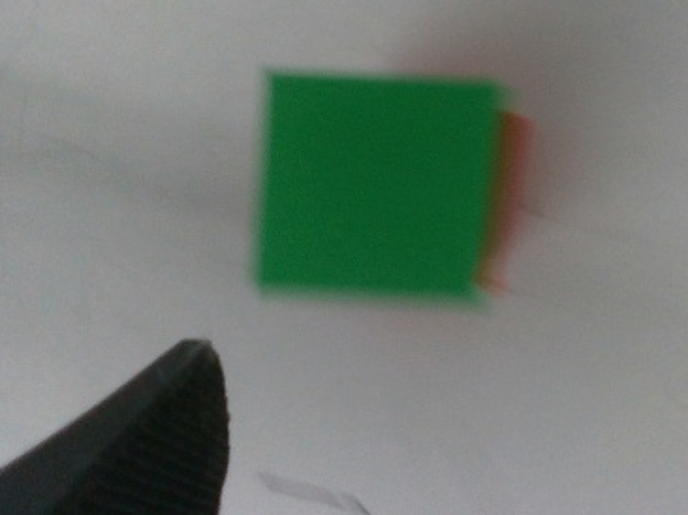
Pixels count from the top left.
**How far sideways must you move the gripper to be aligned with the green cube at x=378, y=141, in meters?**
left: 0.02

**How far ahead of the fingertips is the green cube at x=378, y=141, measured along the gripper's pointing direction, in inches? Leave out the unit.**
2

